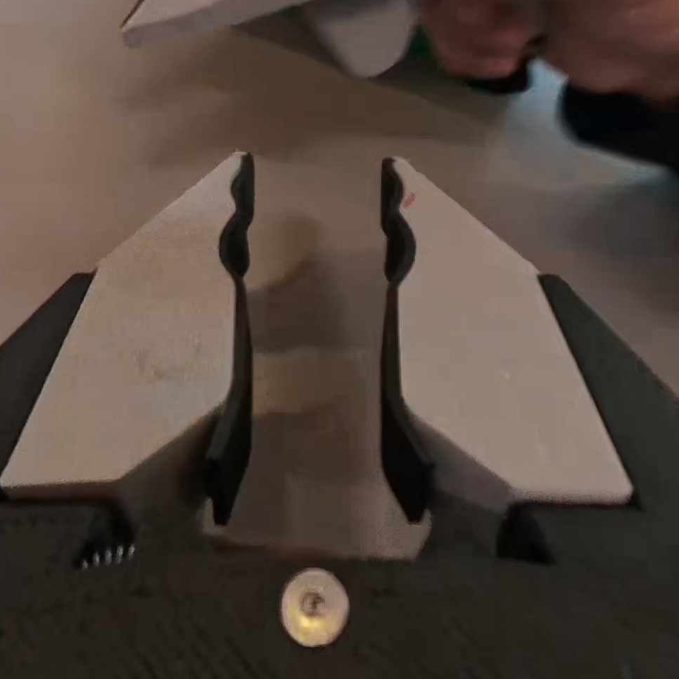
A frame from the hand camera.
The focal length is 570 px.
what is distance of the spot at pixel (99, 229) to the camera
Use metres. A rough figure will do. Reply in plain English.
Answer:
Seen from the camera, the spot at pixel (99, 229) lies at a depth of 0.23 metres.
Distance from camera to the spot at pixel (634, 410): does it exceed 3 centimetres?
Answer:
Yes.
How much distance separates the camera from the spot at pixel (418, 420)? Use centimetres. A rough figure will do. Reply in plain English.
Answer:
In camera coordinates, the spot at pixel (418, 420) has a depth of 7 centimetres.
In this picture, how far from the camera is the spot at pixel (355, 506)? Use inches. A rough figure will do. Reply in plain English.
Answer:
The spot at pixel (355, 506) is at a depth of 8 inches.
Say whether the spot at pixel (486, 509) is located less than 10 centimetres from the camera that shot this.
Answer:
Yes.
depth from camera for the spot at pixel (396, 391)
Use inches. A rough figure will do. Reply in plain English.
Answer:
The spot at pixel (396, 391) has a depth from the camera of 3 inches.
